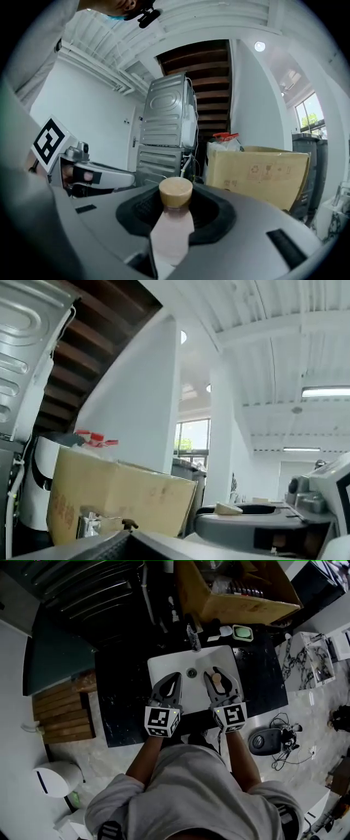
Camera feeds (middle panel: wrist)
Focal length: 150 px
Prompt: What's the distance from my viewpoint to the spot at x=244, y=396? A rough figure will do.
Response: 297 centimetres

Prompt: What distance separates the spot at x=70, y=397 from the camera? A rough figure will do.
Response: 162 centimetres

Prompt: distance camera the spot at x=61, y=386
A rough figure will do.
Response: 151 centimetres

Prompt: The spot at x=226, y=445 — depth? A rough figure will do.
Response: 158 centimetres

